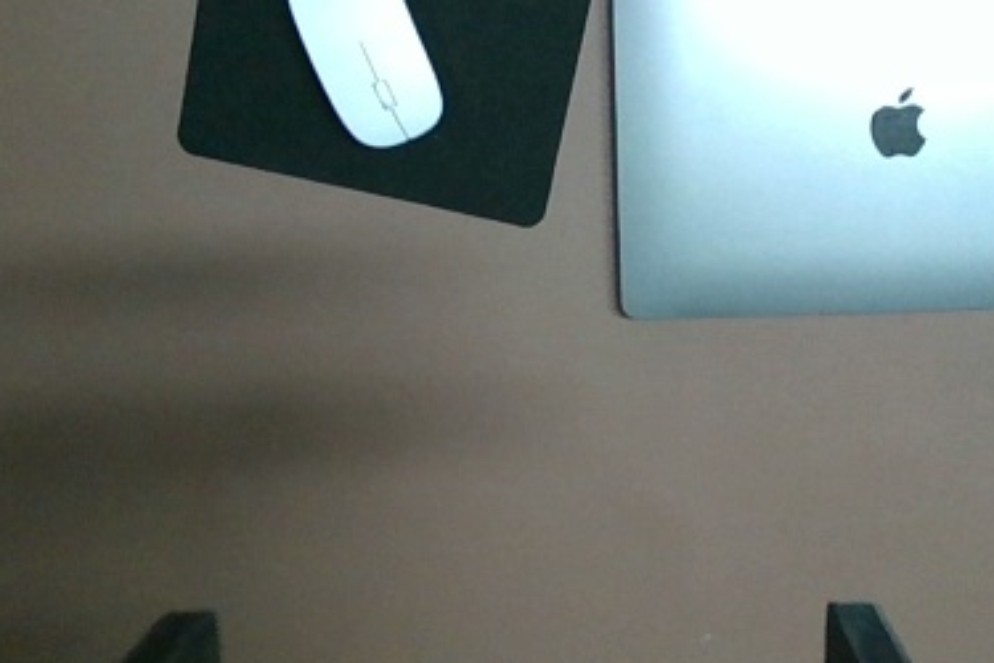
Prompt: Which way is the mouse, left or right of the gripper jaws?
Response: left

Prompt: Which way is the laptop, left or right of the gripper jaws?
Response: right

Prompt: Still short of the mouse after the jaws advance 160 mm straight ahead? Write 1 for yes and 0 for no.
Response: 1

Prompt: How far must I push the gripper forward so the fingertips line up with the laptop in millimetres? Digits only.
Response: 401

